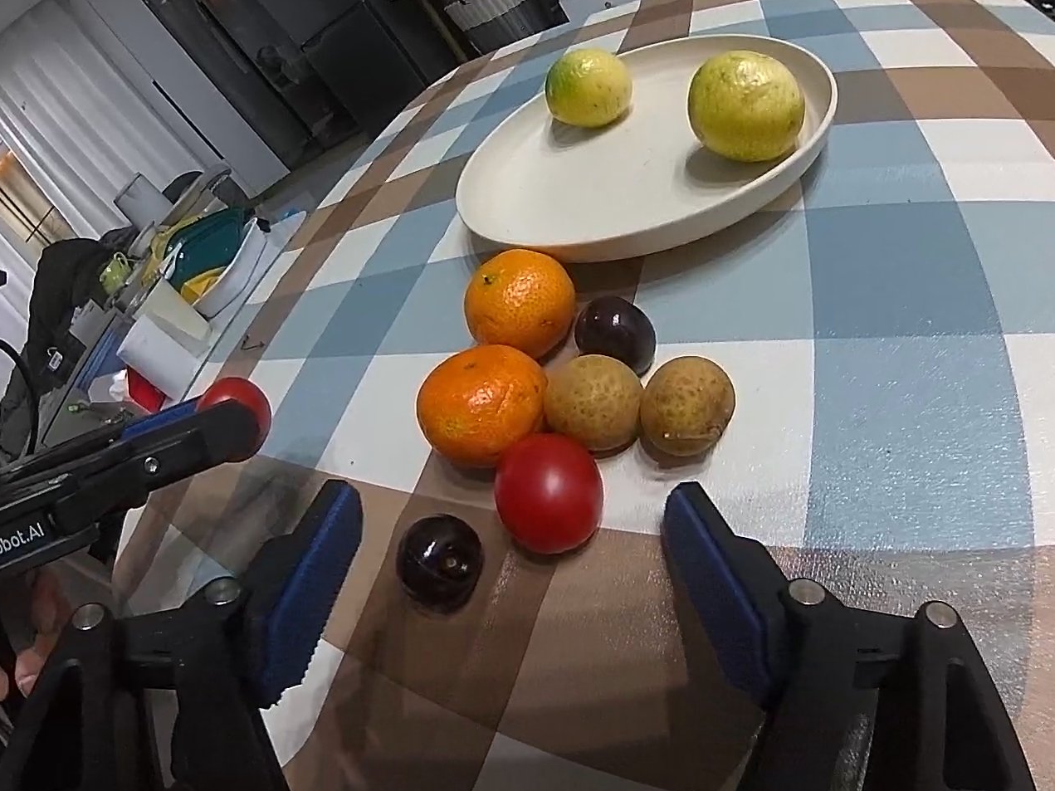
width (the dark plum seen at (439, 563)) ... 2.5 cm
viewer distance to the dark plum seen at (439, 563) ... 13.2 cm
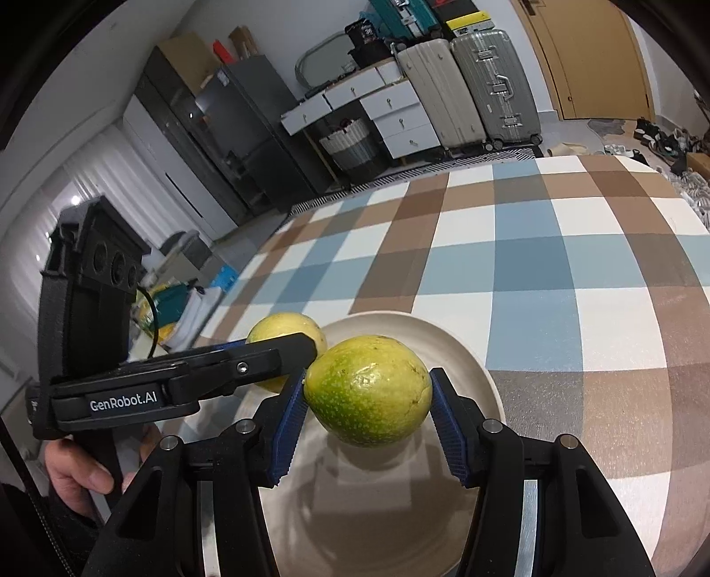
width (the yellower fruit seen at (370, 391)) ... 4.7 cm
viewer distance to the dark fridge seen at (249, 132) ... 167.6 cm
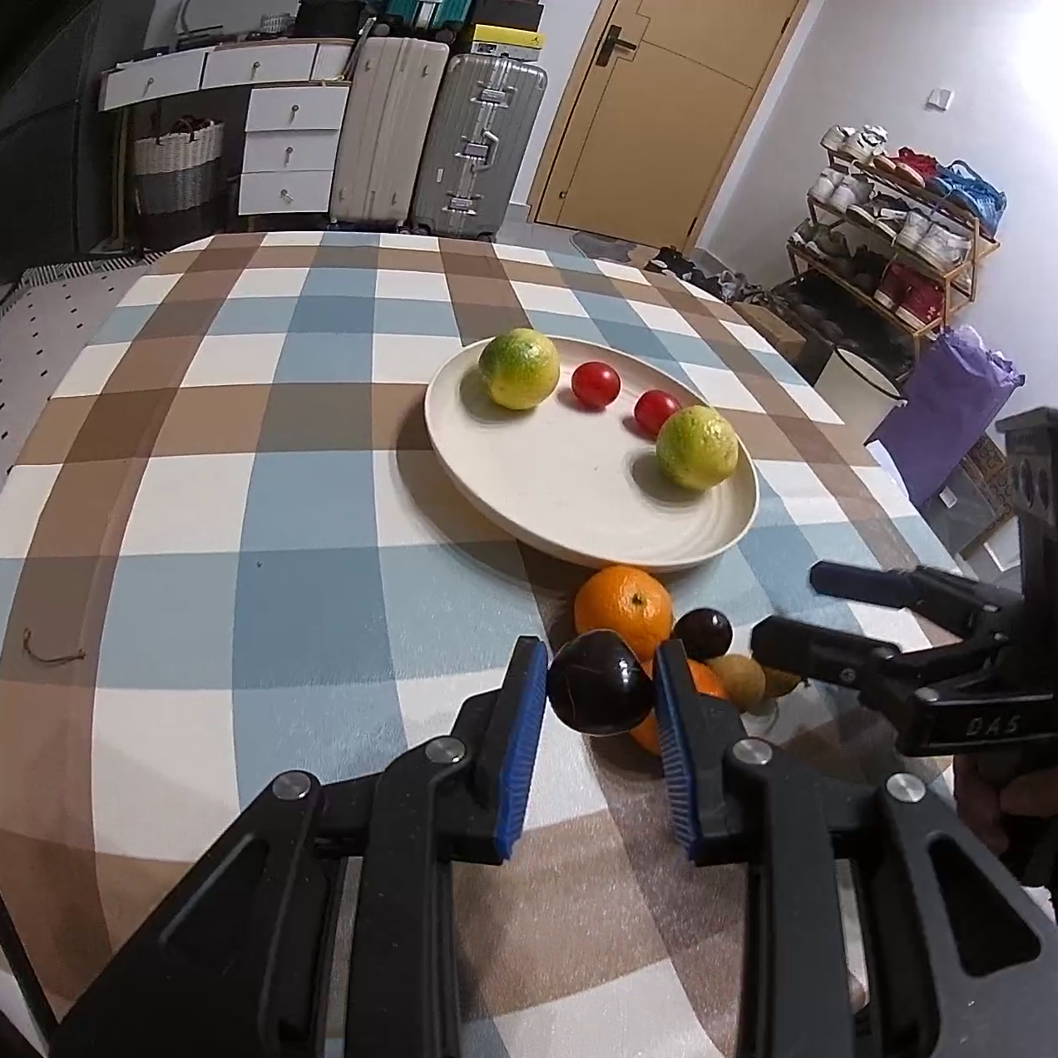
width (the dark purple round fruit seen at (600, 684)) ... 2.4 cm
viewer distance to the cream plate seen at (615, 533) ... 26.4 cm
